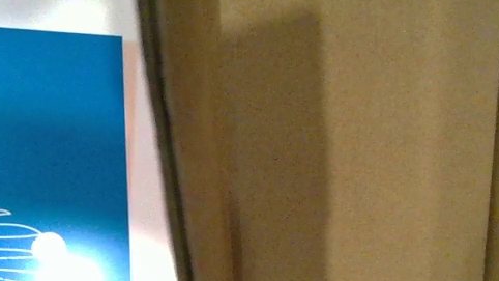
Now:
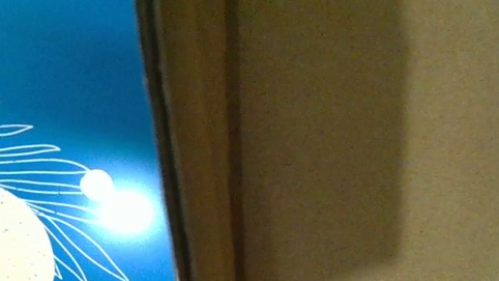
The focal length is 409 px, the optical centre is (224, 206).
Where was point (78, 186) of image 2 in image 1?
[29, 250]
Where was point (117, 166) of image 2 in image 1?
[70, 230]
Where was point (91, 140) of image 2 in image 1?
[44, 203]
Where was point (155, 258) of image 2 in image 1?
out of view
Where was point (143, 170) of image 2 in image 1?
[96, 234]
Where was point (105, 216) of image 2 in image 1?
[57, 280]
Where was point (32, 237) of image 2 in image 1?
out of view
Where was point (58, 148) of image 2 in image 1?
[8, 212]
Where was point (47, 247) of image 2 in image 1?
out of view
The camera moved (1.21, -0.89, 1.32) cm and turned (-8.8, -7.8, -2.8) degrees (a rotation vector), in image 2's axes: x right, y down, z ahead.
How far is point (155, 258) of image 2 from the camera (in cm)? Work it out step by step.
In image 1: out of view, so can't triangulate
Depth ≈ 50.5 cm
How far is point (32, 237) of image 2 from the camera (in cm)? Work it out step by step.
In image 1: out of view, so can't triangulate
Depth ≈ 46.7 cm
